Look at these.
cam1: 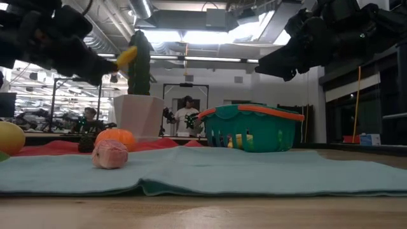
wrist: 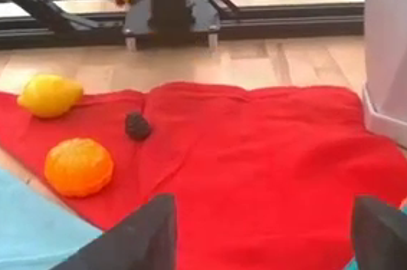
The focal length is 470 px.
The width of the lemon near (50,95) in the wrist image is 0.046m.
